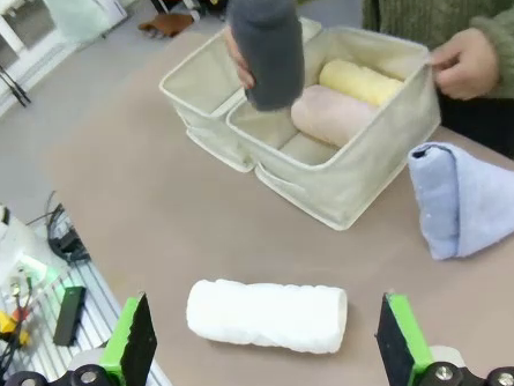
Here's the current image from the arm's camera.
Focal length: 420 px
Starting at the camera, which would the arm touch after the longer straight move, the white roll located at (300, 319) or the yellow roll located at (342, 76)? the yellow roll
To slide the yellow roll located at (342, 76) to the nearest side edge of the photo, which way should it move, right or left? right
If the camera had to face the light blue towel located at (472, 201) squarely, which way would it rotate, left or right? right
